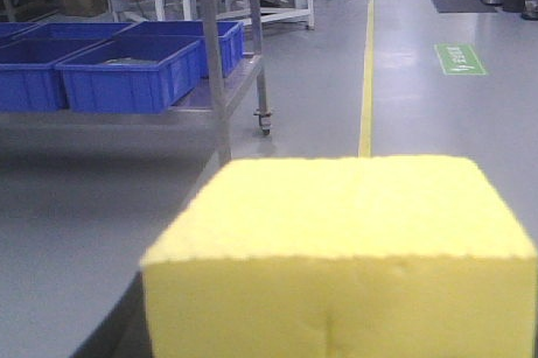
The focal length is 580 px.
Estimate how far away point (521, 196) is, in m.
2.145
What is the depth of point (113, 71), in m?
1.841
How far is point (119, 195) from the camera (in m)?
2.198
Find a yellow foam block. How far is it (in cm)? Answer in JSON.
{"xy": [344, 287], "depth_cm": 7.6}
